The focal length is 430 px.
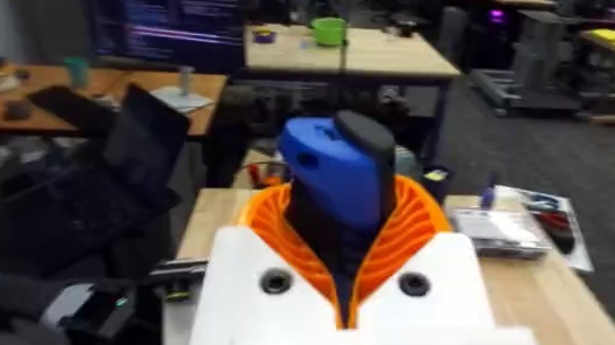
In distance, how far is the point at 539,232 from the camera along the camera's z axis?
37.16 inches

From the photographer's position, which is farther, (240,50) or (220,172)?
(220,172)

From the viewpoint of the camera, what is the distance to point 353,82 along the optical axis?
2520mm

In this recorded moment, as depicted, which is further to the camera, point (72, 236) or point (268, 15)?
point (268, 15)

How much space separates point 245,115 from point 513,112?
2.861 meters

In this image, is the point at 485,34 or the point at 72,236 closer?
the point at 72,236

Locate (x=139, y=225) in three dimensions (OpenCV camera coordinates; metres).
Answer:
(-0.344, 0.109, 0.905)

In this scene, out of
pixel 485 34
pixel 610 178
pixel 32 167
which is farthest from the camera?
pixel 485 34

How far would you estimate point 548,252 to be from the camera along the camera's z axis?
3.026ft

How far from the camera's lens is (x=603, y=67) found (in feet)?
14.165

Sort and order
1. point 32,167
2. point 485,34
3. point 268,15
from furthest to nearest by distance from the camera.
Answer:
point 485,34 > point 268,15 > point 32,167

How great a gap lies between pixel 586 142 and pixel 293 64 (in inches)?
115.99

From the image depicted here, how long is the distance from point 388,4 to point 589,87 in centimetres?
273.7

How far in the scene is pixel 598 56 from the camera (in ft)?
14.324

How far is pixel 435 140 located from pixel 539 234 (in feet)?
5.848

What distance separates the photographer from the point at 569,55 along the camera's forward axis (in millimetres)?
4511

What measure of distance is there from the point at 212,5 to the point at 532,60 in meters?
3.822

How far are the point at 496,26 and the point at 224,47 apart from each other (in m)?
4.784

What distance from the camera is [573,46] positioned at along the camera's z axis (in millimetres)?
4495

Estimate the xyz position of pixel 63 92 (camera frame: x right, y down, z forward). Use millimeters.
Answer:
(-904, -297, 1649)

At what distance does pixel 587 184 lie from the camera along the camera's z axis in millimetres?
3051

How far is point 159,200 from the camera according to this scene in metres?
0.959

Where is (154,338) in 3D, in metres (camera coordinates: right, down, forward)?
(-0.169, 0.184, 0.483)
